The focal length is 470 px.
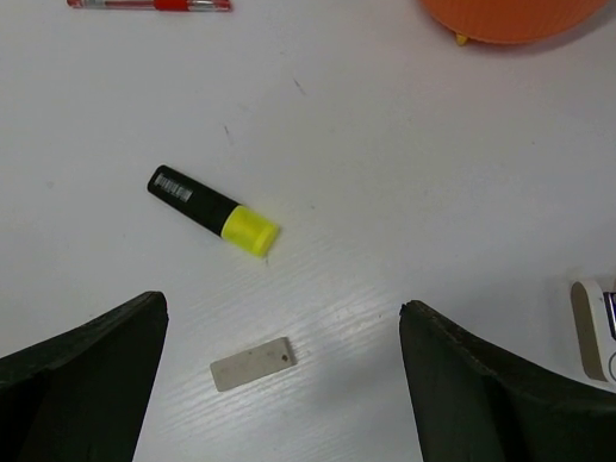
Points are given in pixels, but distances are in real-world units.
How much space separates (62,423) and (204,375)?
24.6cm

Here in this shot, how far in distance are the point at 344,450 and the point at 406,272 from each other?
0.406 feet

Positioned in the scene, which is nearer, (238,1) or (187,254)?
(187,254)

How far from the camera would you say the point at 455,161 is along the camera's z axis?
0.326 meters

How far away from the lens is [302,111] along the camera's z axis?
1.158ft

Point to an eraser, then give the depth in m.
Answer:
[253,364], 0.307 m

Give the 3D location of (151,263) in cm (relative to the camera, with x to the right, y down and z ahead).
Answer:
(-11.7, 2.5, 34.6)

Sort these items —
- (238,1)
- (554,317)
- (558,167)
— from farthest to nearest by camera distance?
(238,1)
(558,167)
(554,317)

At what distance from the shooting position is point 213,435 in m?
0.311

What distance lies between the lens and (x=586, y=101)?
1.051 feet

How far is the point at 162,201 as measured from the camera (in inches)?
14.00

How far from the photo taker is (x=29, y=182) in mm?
380

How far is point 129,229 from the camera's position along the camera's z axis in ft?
1.166

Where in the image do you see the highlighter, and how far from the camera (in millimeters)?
[212,211], 332 millimeters

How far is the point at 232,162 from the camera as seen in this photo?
0.353 m

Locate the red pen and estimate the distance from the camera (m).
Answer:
[150,2], 0.394 m

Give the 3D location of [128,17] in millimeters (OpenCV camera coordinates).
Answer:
(-152, -180, 399)

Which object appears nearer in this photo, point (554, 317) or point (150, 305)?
point (150, 305)

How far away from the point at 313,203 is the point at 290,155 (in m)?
0.041

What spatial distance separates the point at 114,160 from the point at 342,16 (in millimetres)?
209
